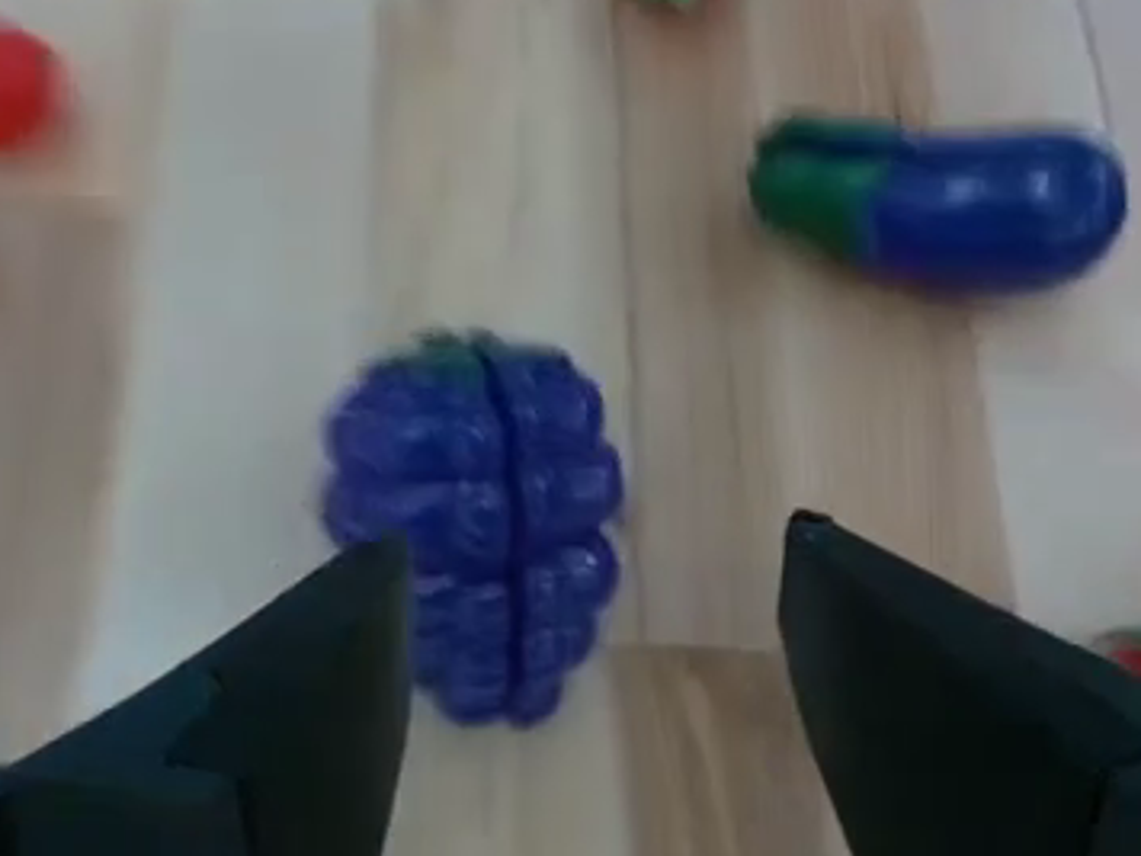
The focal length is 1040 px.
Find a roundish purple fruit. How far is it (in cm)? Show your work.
Location: (472, 456)
Opposite edges: (474, 335), (474, 722)
Apparent size = 722 - 335 = 387 px
Real size: about 6.2 cm
Distance = focal length * real size / apparent size = 1040 * 6.2 / 387 = 16.7 cm
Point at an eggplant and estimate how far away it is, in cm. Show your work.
Location: (979, 213)
Opposite edges: (750, 197), (1124, 217)
Apparent size = sqrt((1124 - 750)^2 + (217 - 197)^2) = 375 px
Real size: about 7.2 cm
Distance = focal length * real size / apparent size = 1040 * 7.2 / 375 = 20.0 cm
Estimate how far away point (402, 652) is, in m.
0.095
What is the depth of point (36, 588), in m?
0.181
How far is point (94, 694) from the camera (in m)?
0.177
